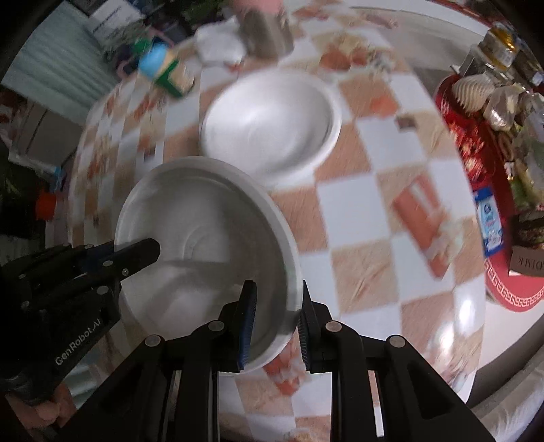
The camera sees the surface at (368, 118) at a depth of 0.190 meters.
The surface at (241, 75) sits 0.241 meters from the camera.
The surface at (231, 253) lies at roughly 0.147 meters from the camera.
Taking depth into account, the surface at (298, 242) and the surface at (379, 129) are 0.153 meters apart.
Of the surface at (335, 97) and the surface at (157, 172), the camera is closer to the surface at (157, 172).
